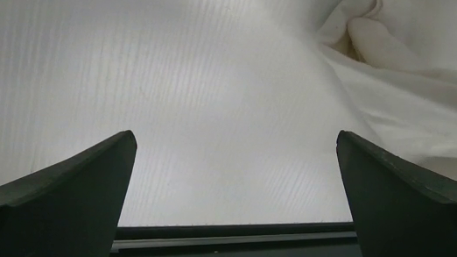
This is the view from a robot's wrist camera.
Question: How far is it from the fingertips to the cream-white cloth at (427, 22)?
Answer: Around 25.0 centimetres, I'd say.

